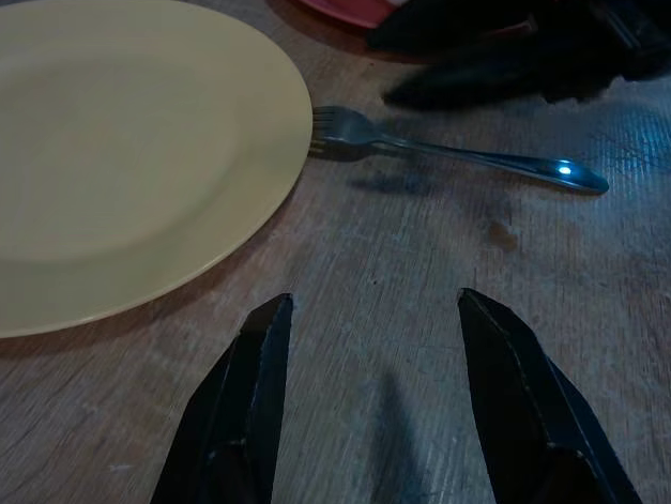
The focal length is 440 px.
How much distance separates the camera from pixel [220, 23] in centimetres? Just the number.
24.2
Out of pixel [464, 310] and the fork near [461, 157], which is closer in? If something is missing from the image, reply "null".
pixel [464, 310]
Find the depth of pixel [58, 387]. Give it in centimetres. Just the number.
14.1
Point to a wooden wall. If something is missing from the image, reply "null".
null
